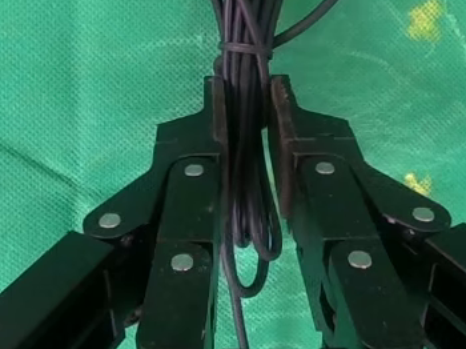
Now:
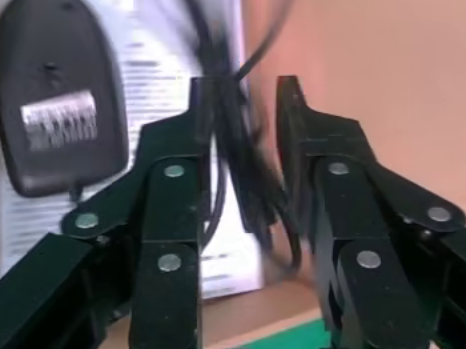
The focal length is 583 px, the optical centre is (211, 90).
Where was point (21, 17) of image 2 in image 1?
out of view
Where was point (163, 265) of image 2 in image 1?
on the gripper
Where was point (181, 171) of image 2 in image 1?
on the gripper
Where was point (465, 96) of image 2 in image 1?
out of view
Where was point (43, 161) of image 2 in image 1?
out of view
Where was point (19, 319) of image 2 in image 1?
on the gripper
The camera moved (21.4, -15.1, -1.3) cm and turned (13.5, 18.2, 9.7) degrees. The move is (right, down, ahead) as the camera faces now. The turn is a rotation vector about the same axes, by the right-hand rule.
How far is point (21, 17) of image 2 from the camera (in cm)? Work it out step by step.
In image 1: out of view, so can't triangulate
Depth by eye ≈ 28.9 cm
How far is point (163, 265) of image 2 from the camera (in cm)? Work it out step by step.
In image 1: it moves with the camera, so can't triangulate
Depth by eye ≈ 8.6 cm
